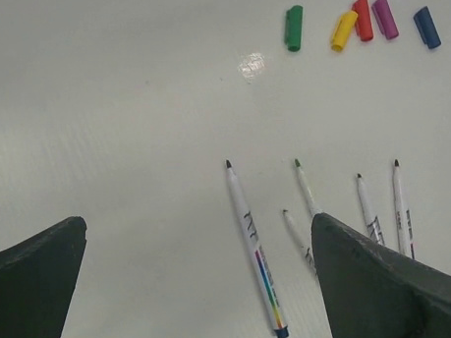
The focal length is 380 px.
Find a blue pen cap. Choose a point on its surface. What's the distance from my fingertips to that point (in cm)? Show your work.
Where the fingertips would meet: at (197, 223), depth ≈ 14.8 cm
Blue pen cap: at (423, 20), depth ≈ 37.3 cm
Forward = object depth - fingertip depth = 37.3 - 14.8 = 22.5 cm
Right of the fingertips ≈ 21.1 cm
Down from the fingertips ≈ -16.1 cm
Total distance = sqrt(forward^2 + right^2 + down^2) = sqrt(22.5^2 + 21.1^2 + (-16.1)^2) = 34.8 cm
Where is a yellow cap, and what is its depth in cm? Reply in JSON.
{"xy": [347, 22], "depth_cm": 34.9}
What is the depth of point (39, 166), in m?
0.267
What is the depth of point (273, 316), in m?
0.275
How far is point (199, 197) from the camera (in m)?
0.287
